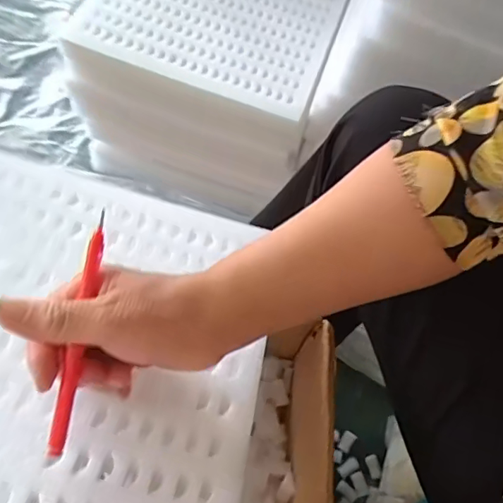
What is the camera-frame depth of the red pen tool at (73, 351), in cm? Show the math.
Edge pixels: (104, 210), (49, 458)
Actual span parallel to the image plane ≈ 14.5 cm
Span in the image = √((104 − 49)² + (458 − 210)²) = 254 px
Focal length ≈ 500 px
Distance from the camera = focal length × actual span / span in the image = 500 × 14.5 / 254 = 28.5 cm
